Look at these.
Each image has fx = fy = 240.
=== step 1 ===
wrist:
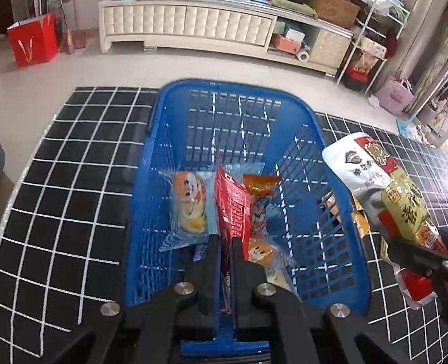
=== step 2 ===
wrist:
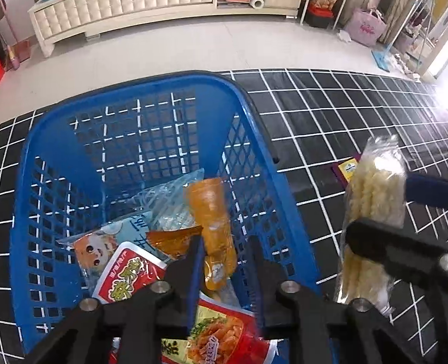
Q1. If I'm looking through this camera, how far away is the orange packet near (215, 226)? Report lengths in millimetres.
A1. 180

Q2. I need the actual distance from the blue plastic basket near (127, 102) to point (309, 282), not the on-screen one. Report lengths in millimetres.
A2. 174

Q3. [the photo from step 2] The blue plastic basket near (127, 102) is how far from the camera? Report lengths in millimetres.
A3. 166

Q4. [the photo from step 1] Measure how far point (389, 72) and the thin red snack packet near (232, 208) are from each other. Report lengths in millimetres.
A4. 1968

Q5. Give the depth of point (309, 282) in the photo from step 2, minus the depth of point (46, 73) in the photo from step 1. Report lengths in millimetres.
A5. -996

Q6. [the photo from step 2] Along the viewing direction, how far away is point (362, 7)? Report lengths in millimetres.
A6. 1134

